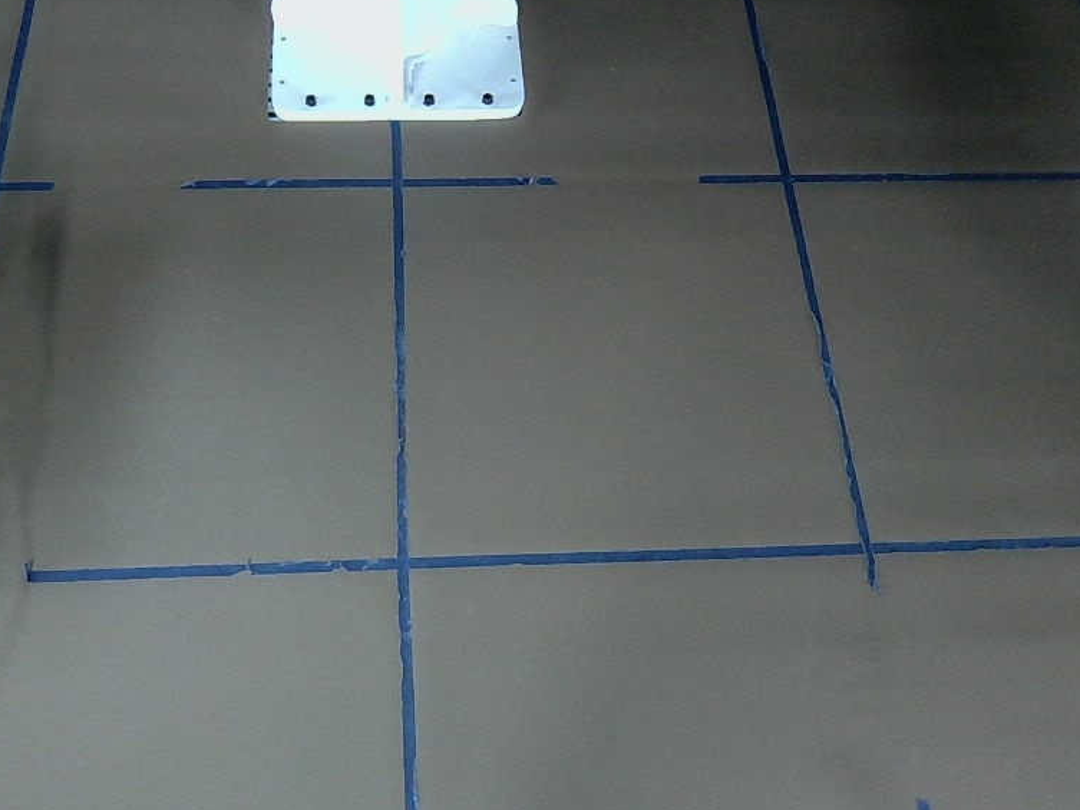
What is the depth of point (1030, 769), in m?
0.785
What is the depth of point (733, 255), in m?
0.979
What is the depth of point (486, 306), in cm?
94.1
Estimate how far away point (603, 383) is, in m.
0.915
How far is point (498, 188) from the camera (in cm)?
100.3
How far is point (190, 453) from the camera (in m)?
0.871
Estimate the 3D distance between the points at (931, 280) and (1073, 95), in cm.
32.1
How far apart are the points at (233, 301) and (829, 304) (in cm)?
57.4
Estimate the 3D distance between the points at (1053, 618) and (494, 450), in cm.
49.8
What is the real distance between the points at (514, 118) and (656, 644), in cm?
55.9
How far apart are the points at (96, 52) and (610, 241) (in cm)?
58.2
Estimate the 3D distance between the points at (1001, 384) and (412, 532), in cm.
57.1
